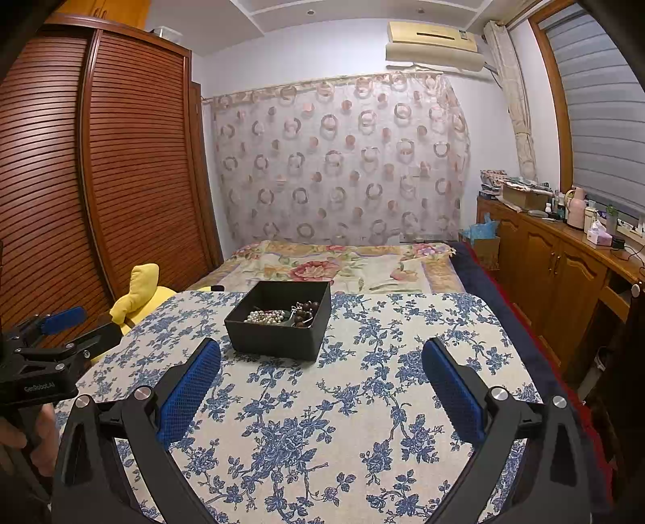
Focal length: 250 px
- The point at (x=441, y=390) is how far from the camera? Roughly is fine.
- about 8 cm
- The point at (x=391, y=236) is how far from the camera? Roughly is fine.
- about 217 cm
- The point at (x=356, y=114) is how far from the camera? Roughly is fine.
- about 178 cm
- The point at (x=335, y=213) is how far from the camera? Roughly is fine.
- about 216 cm
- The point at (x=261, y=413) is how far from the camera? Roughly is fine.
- about 24 cm
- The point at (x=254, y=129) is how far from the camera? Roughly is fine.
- about 193 cm
